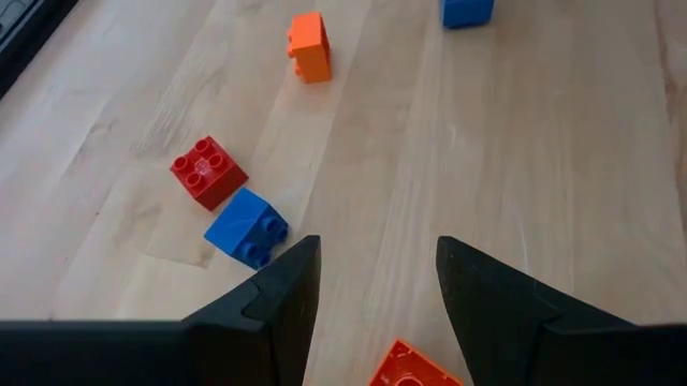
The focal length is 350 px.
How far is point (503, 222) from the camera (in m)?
0.179
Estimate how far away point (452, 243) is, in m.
0.098
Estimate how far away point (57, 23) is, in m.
0.330
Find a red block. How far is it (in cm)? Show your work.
Pixel: (210, 176)
Edge pixels: (187, 191), (228, 154)
Apparent size = √((228 − 187)² + (191 − 154)²) = 55 px
Physical size ≈ 3.1 cm
Distance = focal length × physical size ÷ apparent size = 350 × 3.1 ÷ 55 = 19.7 cm
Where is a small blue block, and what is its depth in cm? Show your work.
Pixel: (249, 228)
Edge pixels: (230, 256), (269, 205)
Apparent size = √((269 − 230)² + (256 − 205)²) = 64 px
Physical size ≈ 3.1 cm
Distance = focal length × physical size ÷ apparent size = 350 × 3.1 ÷ 64 = 17.0 cm
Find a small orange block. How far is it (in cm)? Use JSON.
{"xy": [406, 369], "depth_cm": 14.0}
